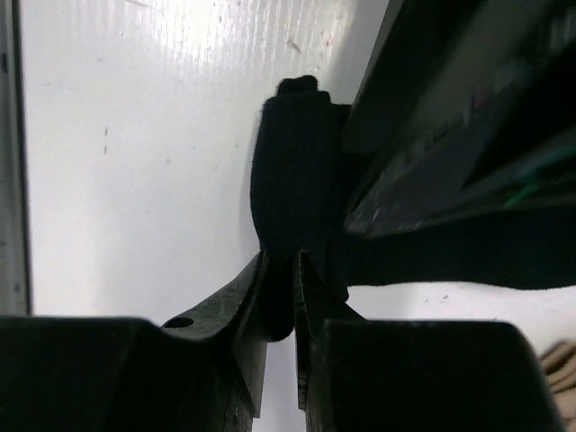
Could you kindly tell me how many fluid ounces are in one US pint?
There are 16 US fluid ounces in one US pint.
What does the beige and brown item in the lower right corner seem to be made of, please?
Fabric
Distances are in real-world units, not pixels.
Any idea how far pixel [560, 313] is from pixel [384, 109]? Round it.
Roughly 15 cm in a straight line.
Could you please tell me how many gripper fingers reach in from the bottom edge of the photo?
There are two gripper fingers at the bottom edge.
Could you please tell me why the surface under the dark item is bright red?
It's white, not red.
What distance is there between pixel [306, 74] and pixel [433, 188]? Round it.
They're about 8 cm apart.
What is the distance between pixel [306, 287] and the black sock near [292, 180], measured point to point? Round it.
approx 6 cm
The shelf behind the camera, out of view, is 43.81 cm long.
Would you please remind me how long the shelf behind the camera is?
The shelf behind the camera is 43.81 cm long.
From where this photo was taken, how far away is the black sock near [292, 180]? Round it.
It's about 15 cm away.
